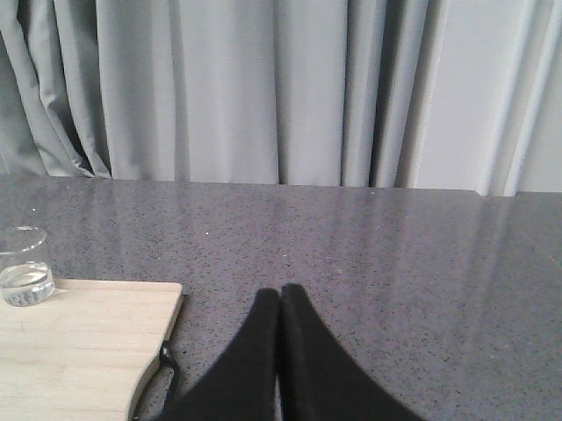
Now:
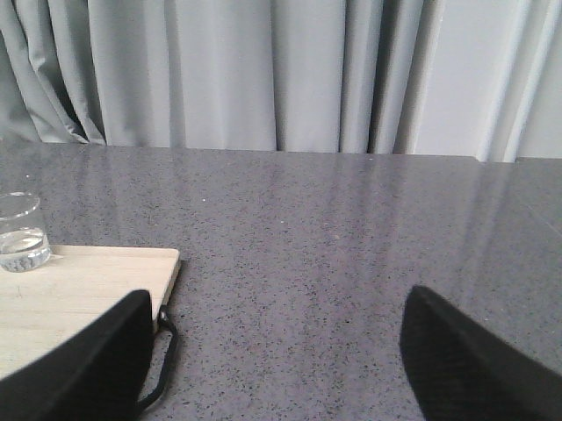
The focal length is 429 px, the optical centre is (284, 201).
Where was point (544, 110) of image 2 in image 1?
[543, 145]
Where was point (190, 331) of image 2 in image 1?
[192, 367]
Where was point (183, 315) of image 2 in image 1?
[185, 351]
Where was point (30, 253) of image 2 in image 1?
[34, 288]
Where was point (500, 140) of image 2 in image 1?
[500, 175]
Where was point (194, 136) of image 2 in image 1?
[198, 170]
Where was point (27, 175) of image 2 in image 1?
[33, 209]
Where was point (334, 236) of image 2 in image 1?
[336, 270]
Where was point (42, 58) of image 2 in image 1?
[52, 95]
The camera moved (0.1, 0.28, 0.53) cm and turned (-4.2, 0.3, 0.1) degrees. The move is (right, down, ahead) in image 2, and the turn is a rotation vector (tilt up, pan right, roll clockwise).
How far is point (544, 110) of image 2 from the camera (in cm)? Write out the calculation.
Match in image 1: (543, 145)
Lens distortion: small
With the camera's turn undone = (543, 145) rotated by (4.2, -0.3, -0.1) degrees = (543, 112)
Parallax in y = 112 - 110 = 2 px, too small to triangulate
Depth by eye ≈ 73.5 cm
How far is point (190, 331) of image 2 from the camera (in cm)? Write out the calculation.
Match in image 1: (192, 367)
Lens distortion: small
With the camera's turn undone = (192, 367) rotated by (4.2, -0.3, -0.1) degrees = (192, 332)
Parallax in x = 192 - 190 = 2 px, too small to triangulate
Depth by eye ≈ 37.3 cm
